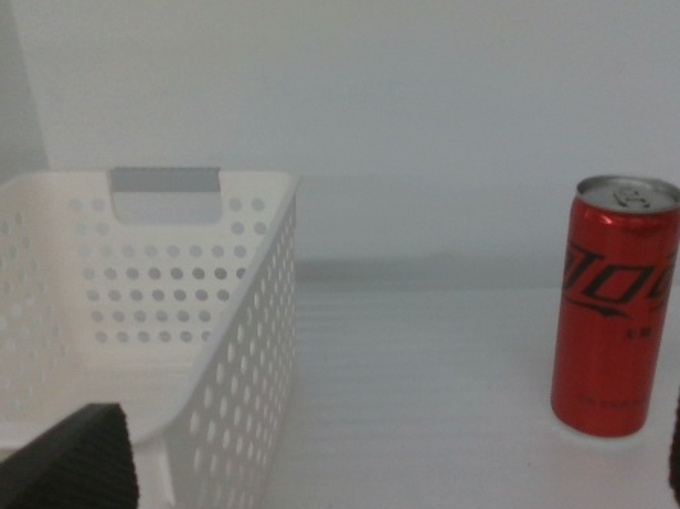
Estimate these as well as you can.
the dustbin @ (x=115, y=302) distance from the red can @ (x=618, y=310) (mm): 319
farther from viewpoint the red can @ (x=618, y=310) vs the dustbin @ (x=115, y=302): dustbin
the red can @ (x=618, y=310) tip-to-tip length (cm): 14.8
